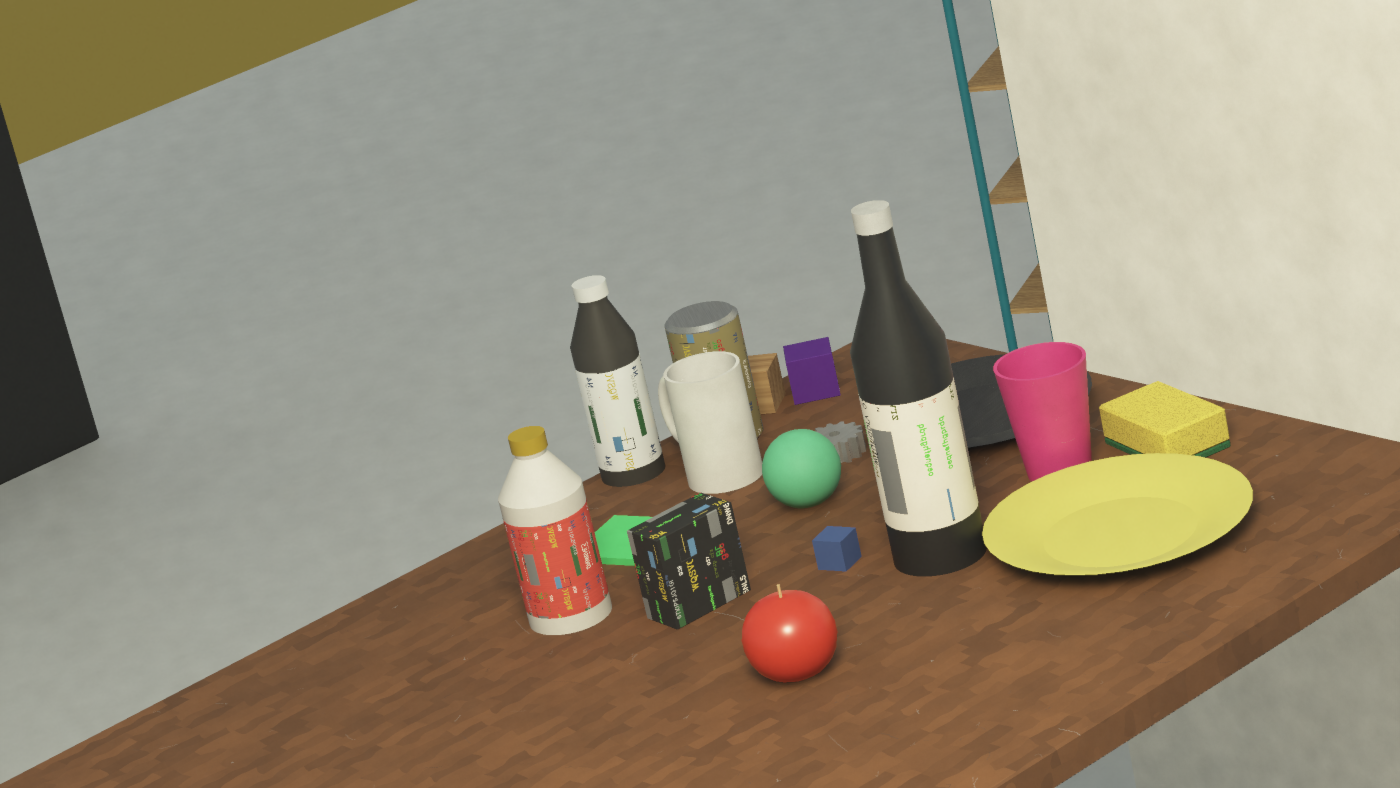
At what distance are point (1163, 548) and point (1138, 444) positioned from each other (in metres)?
0.18

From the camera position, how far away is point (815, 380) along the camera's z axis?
125.47 inches

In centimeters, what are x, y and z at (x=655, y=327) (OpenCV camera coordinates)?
(-7.2, -10.8, 575.7)

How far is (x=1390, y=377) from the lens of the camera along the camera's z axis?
123.95 inches

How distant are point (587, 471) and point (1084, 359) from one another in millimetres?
2421

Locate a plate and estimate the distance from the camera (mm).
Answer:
(1117,514), 2832 mm

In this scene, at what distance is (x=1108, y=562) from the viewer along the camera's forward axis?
275.5 centimetres

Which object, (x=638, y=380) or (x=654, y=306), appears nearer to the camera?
(x=638, y=380)

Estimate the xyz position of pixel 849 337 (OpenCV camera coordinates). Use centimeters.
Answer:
(23.4, -8.8, 553.7)

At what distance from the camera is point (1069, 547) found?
2794mm

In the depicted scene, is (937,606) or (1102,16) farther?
(1102,16)

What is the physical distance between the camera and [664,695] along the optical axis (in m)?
2.71

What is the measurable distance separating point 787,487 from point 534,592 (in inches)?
9.63

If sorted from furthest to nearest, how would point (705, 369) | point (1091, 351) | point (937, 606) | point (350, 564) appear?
1. point (350, 564)
2. point (1091, 351)
3. point (705, 369)
4. point (937, 606)

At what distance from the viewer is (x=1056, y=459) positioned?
290.6 centimetres

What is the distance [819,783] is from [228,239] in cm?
428.6

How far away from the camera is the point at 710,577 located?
2.83m

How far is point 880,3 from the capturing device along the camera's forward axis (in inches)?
283.88
